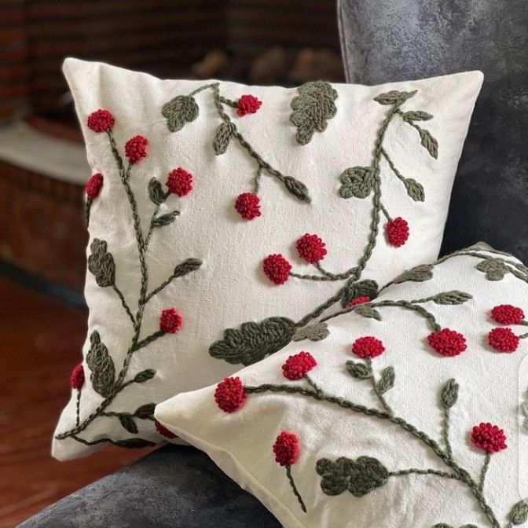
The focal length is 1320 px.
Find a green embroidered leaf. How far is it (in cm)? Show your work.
Pixel: (254, 341)
Opposite edges: (210, 354), (295, 327)
Apparent size = sqrt((295 - 210)**2 + (354 - 327)**2) = 89 px
Physical size ~ 9.6 cm
Depth = focal length * physical size / apparent size = 1320 * 9.6 / 89 = 142.4 cm
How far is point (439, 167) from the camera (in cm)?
149.8
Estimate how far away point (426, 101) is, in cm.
149.5
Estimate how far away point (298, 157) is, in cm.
146.1
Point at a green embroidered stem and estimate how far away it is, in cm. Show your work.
Pixel: (425, 472)
Opposite edges: (389, 471), (460, 476)
Apparent size = sqrt((460 - 389)**2 + (476 - 471)**2) = 71 px
Physical size ~ 6.7 cm
Depth = focal length * physical size / apparent size = 1320 * 6.7 / 71 = 124.6 cm
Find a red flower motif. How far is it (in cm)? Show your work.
Pixel: (447, 342)
Opposite edges: (427, 339), (467, 346)
Apparent size = sqrt((467 - 427)**2 + (346 - 339)**2) = 41 px
Physical size ~ 4.0 cm
Depth = focal length * physical size / apparent size = 1320 * 4.0 / 41 = 128.8 cm
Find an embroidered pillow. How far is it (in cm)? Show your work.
Pixel: (242, 222)
Opposite edges: (53, 442), (481, 75)
Apparent size = sqrt((481 - 53)**2 + (442 - 75)**2) = 564 px
Physical size ~ 62.7 cm
Depth = focal length * physical size / apparent size = 1320 * 62.7 / 564 = 146.7 cm
